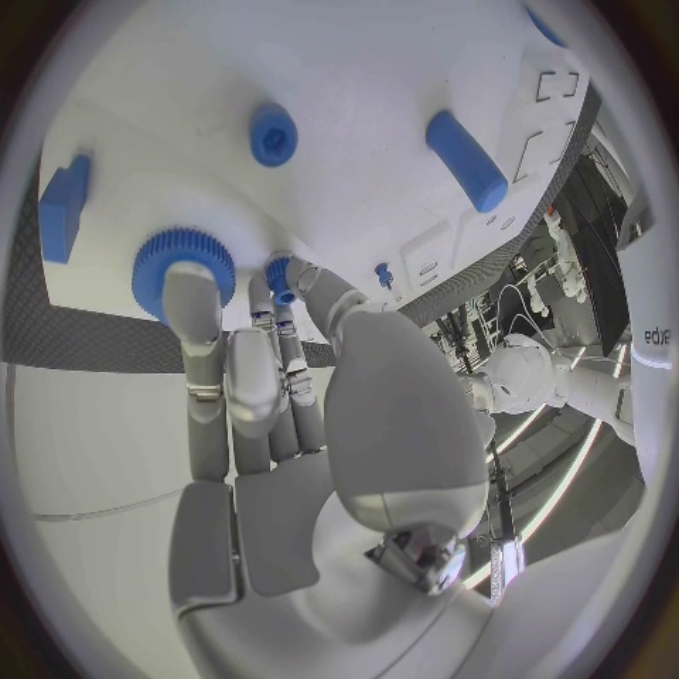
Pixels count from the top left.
[request] closer one? the small blue peg near 279,276 / the surface at 347,170
[reply] surface at 347,170
[request] Which is the closer of the two, the surface at 270,215 or the surface at 401,215?
[reply] surface at 270,215
[request] Could you estimate how far the surface at 495,263 is from the camera? Measure in mm. Roughly is fine. Digits only.
[reply] 340
[request] Need depth of the surface at 378,181 from the camera. Measure in mm. Roughly is fine. Digits only.
[reply] 88
[request] Give me the depth of the surface at 174,224. Measure in mm. Roughly is fine. Digits only.
[reply] 65
